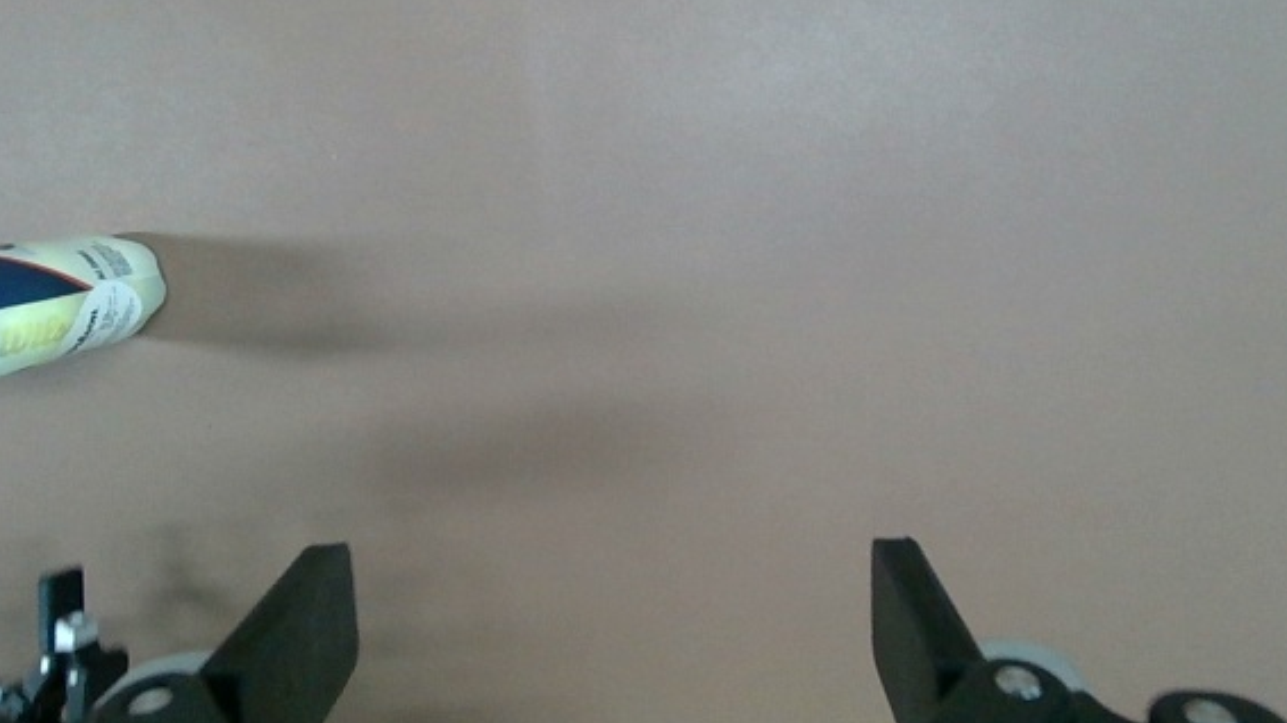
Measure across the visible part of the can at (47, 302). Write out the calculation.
Real span ≈ 6.9 cm
Edge pixels: (41, 244), (54, 360)
Span in pixels = sqrt((54 - 41)^2 + (360 - 244)^2) = 117 px
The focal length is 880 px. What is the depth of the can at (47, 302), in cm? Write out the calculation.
Distance = focal length * real span / span in pixels = 880 * 6.9 / 117 = 51.9 cm
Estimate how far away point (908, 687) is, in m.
0.128
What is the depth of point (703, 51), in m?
0.591
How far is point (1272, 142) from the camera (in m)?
0.589
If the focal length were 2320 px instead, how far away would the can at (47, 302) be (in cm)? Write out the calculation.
Distance = focal length * real span / span in pixels = 2320 * 6.9 / 117 = 136.8 cm
